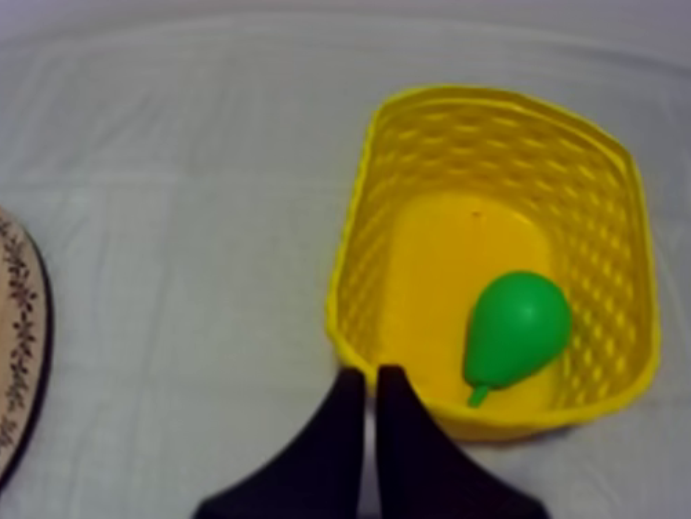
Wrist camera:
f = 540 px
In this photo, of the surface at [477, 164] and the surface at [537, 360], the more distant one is the surface at [477, 164].
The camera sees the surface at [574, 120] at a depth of 32.3 cm.
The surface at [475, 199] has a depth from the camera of 40.6 cm.
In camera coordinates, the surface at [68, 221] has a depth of 39.1 cm.
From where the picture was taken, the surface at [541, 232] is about 39.1 cm away.
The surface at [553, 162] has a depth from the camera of 36.0 cm.
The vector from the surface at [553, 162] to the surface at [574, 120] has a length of 4.3 cm.
